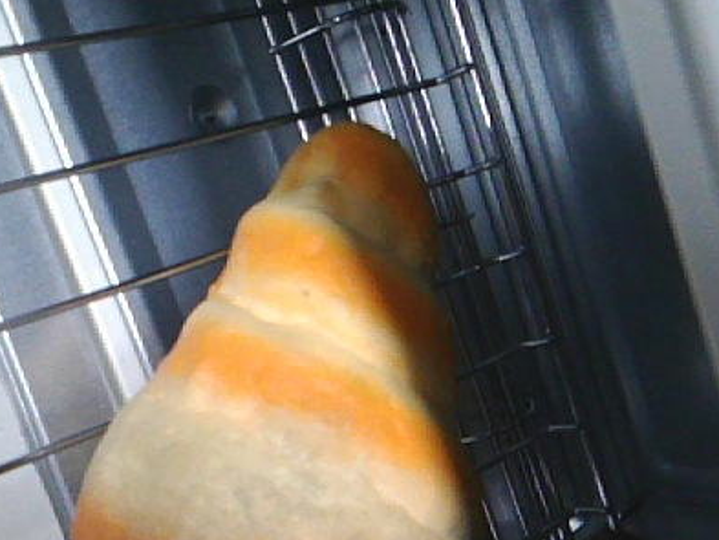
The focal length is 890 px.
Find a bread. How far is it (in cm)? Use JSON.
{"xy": [279, 507], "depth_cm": 14.3}
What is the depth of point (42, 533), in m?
0.20
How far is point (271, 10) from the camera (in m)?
0.26
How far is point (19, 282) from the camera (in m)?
0.20
